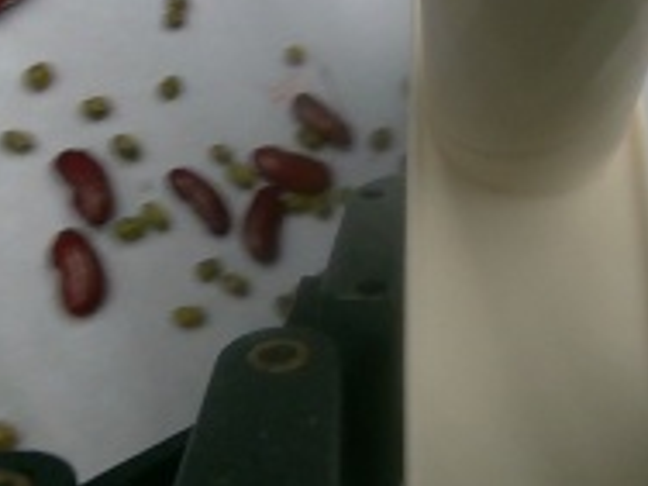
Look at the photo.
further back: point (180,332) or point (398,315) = point (180,332)
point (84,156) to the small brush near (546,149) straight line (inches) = 4
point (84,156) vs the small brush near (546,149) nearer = small brush near (546,149)
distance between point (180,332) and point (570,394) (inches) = 3
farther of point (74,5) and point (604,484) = point (74,5)
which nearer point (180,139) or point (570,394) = point (570,394)
